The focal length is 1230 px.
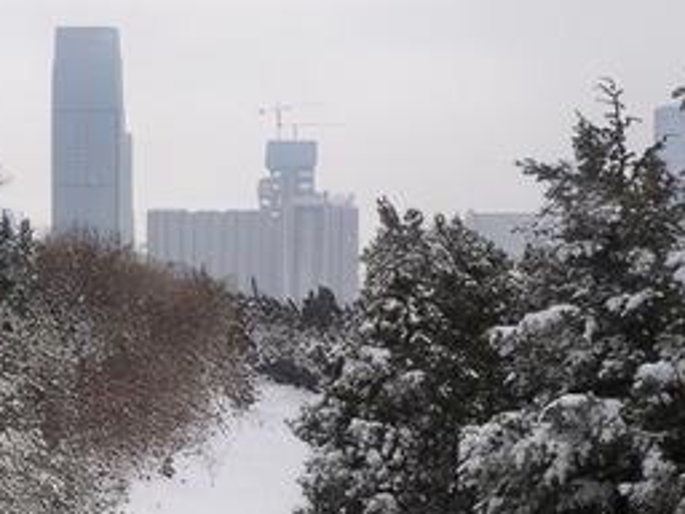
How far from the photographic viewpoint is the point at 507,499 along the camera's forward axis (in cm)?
843

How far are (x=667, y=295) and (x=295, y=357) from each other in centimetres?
5903

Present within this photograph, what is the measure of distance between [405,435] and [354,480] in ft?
3.06

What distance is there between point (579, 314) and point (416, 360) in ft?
16.5

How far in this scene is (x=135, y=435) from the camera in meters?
36.3

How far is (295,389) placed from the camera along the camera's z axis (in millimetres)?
67385

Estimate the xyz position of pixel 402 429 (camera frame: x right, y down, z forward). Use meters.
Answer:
(0.65, 1.89, 13.49)

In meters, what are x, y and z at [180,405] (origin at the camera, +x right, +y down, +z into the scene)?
(-5.84, 5.36, 43.87)

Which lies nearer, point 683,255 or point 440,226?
point 683,255

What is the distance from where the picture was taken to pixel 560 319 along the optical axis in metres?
8.58

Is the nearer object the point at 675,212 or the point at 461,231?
the point at 675,212

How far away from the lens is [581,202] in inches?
361

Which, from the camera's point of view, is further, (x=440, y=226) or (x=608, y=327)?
(x=440, y=226)

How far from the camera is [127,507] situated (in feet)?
101

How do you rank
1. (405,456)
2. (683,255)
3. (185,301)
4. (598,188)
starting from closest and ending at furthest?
(683,255) < (598,188) < (405,456) < (185,301)

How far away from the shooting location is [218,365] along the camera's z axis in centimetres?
5589

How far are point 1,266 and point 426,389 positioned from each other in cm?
3811

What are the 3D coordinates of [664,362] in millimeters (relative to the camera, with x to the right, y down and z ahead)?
(1966, 650, 7653)

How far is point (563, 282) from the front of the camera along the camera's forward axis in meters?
9.33

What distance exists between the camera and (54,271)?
52.8 meters

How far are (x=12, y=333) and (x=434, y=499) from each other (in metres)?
21.3

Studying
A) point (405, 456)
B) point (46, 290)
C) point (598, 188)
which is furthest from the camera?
point (46, 290)

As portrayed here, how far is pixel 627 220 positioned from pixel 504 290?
5.20 metres
